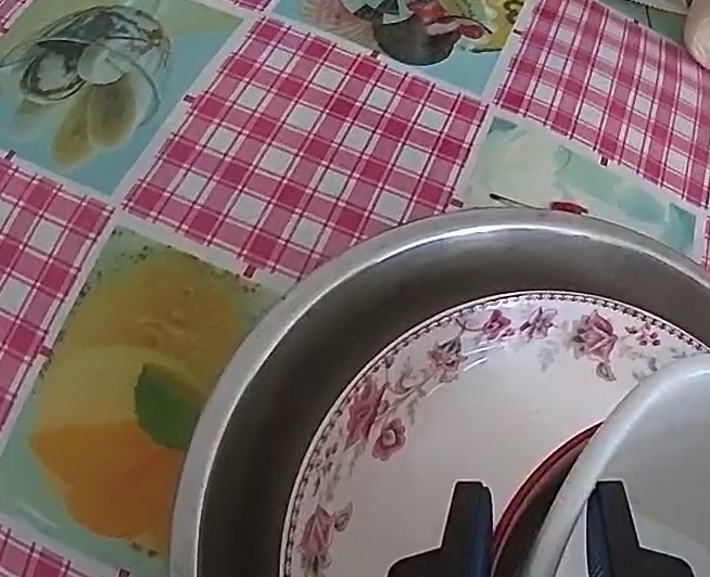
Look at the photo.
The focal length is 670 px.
At what distance from the camera does the floral plate at column 408, row 433 appear? Roughly is fine. Answer: 8 inches
How far into the scene is the surface at column 575, row 78, counting from the camera? Roughly is fine. Answer: 13 inches
Which is the more distant of the surface at column 696, row 313 and the steel dish at column 278, row 400? Answer: the surface at column 696, row 313
In terms of distance to the camera, which is greater: the surface at column 508, row 398 or the surface at column 540, row 64? Answer: the surface at column 540, row 64
depth of the surface at column 468, row 467
Roughly is fine. Answer: 8 inches
Measured from the camera, is the surface at column 29, row 141 farther than the surface at column 1, row 572? (yes/no) Answer: yes
